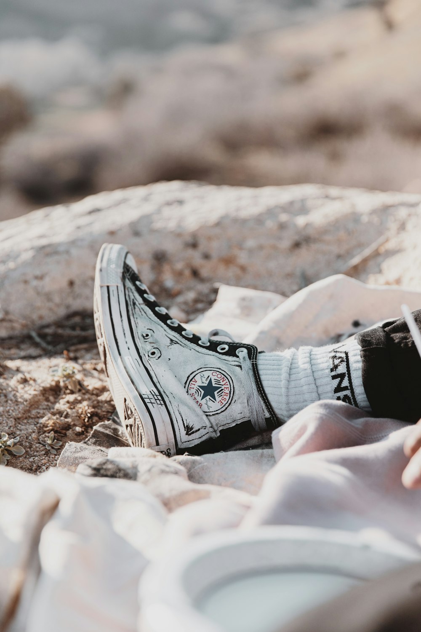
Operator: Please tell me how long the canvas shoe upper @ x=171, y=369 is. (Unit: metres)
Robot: 0.274
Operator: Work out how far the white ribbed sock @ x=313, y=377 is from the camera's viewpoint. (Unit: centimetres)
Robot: 73.8
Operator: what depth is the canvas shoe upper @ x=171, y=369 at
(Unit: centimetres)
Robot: 77.9
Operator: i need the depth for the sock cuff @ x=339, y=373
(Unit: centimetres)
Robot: 72.6
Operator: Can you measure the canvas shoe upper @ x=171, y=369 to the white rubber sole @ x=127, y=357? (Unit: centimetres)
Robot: 5.9
